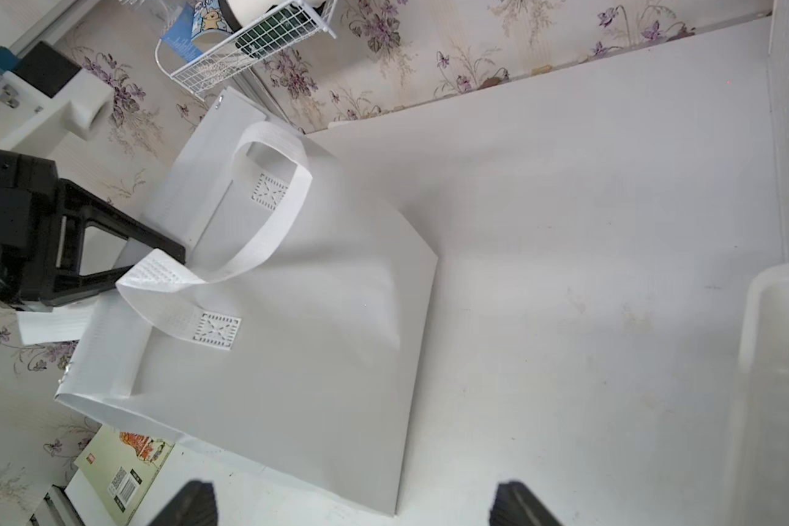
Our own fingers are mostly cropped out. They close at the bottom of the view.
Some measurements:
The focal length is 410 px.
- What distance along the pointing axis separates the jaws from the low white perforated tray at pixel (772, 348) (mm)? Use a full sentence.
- Measured along the approach axis, the fingertips are short of the low white perforated tray at pixel (772, 348) by 131mm.
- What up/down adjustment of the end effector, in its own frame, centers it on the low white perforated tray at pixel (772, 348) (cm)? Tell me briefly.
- Go 5.7cm down.
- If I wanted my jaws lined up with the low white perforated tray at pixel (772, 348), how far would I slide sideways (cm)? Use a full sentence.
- With respect to the gripper tips, the lateral displacement of the low white perforated tray at pixel (772, 348) is 24.3cm to the right.
